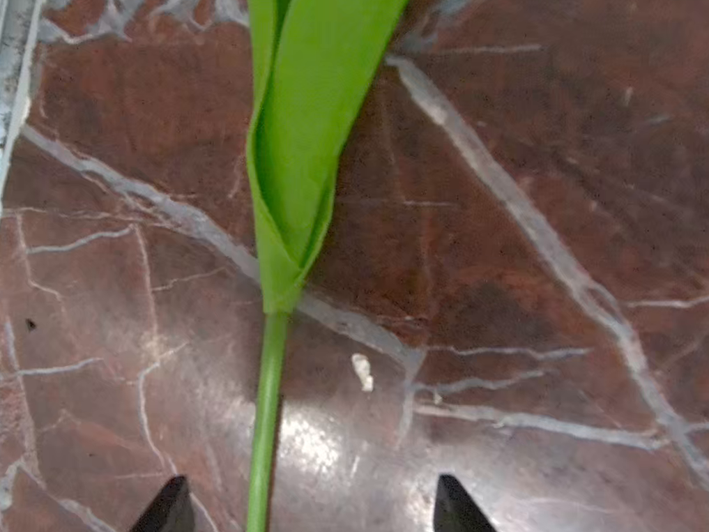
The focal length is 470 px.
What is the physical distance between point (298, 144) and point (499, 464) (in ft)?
0.258

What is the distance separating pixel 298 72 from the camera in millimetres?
80

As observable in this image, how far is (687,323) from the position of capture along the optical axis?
0.097m

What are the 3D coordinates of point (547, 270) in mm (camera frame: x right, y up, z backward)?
(38, -1, -98)

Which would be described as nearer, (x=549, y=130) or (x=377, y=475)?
(x=549, y=130)

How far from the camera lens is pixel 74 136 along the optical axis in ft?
0.339

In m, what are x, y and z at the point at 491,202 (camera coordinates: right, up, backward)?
(0.027, 0.012, -0.096)

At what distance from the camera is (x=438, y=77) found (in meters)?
0.091

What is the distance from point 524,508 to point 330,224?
0.241 feet

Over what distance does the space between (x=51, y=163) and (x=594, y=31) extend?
0.390ft

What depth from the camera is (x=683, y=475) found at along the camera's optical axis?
0.105 meters

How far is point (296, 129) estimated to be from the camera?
0.084 metres

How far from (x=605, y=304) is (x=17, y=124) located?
13.6 cm

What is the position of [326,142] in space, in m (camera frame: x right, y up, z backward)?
(-0.005, 0.021, -0.085)

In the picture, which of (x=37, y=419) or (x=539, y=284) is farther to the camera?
(x=37, y=419)

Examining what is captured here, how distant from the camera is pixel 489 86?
3.56 inches

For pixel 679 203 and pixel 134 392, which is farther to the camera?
pixel 134 392

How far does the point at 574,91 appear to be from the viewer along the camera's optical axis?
3.51 inches

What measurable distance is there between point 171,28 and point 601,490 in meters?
0.130

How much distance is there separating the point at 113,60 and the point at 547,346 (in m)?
0.110

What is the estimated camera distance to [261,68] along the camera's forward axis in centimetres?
8.7
